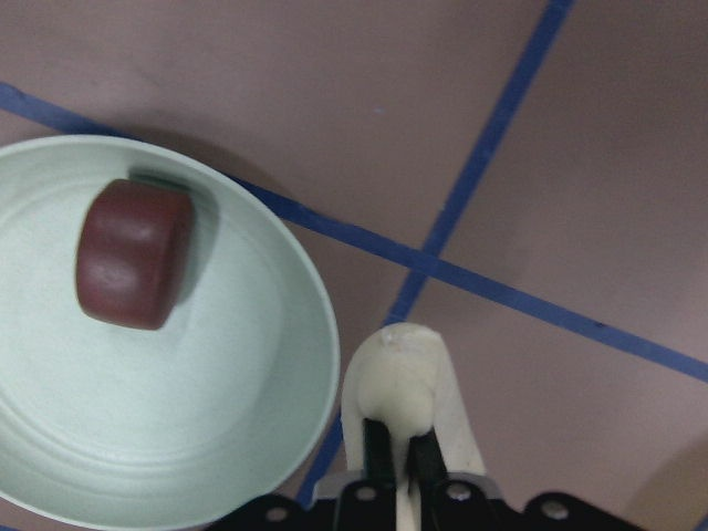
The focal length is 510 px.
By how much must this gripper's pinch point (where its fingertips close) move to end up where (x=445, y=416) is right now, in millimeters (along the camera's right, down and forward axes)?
(17, -7, 13)

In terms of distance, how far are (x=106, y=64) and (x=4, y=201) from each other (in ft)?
0.242

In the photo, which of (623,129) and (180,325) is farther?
(180,325)

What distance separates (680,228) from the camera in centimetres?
24.4

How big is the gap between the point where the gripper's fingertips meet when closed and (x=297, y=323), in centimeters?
9.7

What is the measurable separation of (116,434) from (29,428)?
43mm

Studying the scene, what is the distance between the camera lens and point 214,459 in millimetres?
270

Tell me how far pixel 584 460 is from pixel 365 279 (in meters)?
0.169

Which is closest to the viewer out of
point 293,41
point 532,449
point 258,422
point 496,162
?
point 293,41

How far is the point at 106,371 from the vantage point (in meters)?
0.255

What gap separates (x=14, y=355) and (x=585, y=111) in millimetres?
290

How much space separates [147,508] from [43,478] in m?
0.055

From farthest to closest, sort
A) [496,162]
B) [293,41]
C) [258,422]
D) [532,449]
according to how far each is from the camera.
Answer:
[532,449]
[258,422]
[496,162]
[293,41]

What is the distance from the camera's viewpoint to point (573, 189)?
235 mm

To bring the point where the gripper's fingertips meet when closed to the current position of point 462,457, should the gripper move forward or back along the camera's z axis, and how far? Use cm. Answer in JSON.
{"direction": "forward", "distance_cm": 2.4}

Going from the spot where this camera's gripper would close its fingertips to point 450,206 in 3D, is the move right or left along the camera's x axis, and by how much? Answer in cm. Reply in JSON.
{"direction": "right", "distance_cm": 3.0}

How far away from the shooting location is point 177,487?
0.271m

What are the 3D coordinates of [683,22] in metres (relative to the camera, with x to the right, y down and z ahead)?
(0.135, -0.101, 0.212)

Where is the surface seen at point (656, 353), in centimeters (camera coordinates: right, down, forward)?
(15.6, 4.7, 26.7)

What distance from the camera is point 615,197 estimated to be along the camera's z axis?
237mm

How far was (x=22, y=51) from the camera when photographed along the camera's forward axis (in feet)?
0.677

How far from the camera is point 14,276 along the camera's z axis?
235mm

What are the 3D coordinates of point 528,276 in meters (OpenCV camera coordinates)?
(0.082, 0.006, 0.249)

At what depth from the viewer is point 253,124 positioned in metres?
0.220

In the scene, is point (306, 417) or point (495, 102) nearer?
point (495, 102)

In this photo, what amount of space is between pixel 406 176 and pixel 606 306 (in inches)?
4.83

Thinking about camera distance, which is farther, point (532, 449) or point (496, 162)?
point (532, 449)
